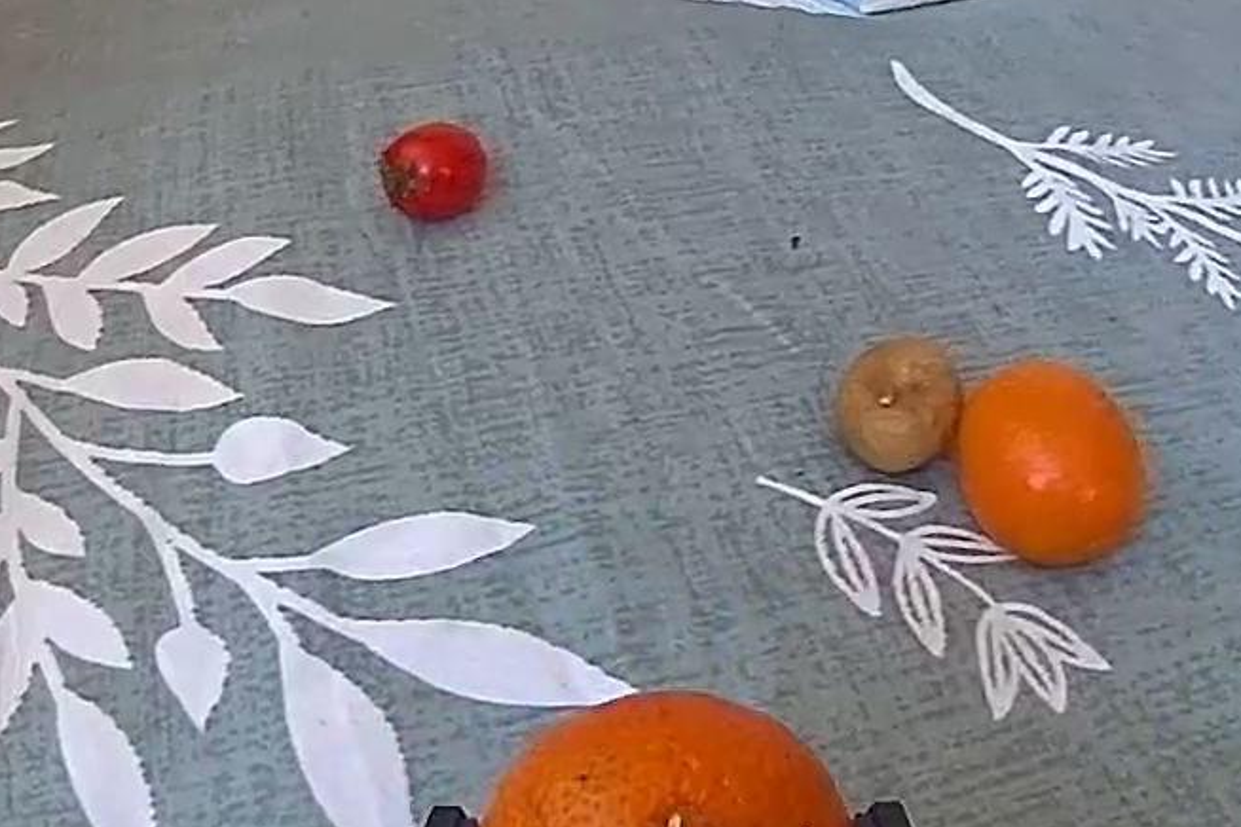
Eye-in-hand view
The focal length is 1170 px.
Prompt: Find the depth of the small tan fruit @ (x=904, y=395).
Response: ~22.9 centimetres

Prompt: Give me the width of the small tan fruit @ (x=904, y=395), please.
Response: ~2.5 centimetres

